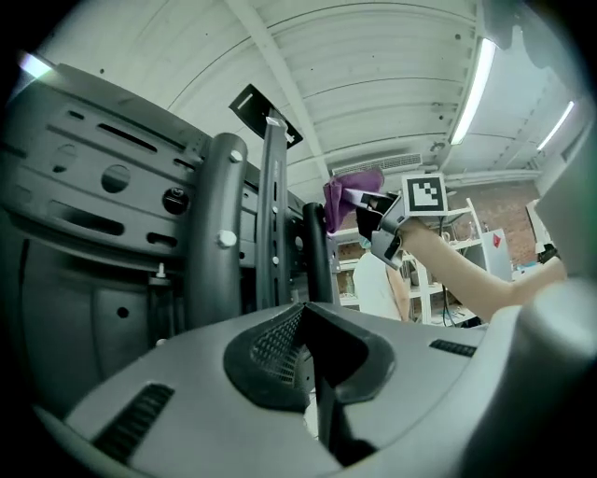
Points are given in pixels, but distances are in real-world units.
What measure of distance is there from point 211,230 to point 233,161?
8.1 cm

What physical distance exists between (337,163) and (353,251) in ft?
4.525

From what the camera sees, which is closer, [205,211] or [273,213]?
[205,211]

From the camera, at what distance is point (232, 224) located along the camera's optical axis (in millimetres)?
118

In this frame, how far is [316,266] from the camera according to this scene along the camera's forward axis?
0.278 metres

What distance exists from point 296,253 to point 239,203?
0.172 m

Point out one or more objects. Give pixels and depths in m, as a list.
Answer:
- mount rails (273,216): 0.248 m
- cloth (337,202): 0.260 m

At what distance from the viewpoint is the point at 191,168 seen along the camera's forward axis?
141 mm

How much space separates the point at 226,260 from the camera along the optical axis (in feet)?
0.349

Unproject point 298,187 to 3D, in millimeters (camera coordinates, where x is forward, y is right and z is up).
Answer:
(2427, -24, 873)

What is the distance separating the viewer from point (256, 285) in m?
0.182

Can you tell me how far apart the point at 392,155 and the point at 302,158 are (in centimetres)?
130.7

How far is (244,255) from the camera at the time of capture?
181 mm

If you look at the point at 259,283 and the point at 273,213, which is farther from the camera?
the point at 273,213

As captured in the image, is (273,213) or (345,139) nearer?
(273,213)

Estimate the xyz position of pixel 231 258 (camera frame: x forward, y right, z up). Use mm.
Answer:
(111, -57, -18)

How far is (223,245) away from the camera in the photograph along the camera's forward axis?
106 mm

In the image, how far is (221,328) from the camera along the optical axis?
0.067m
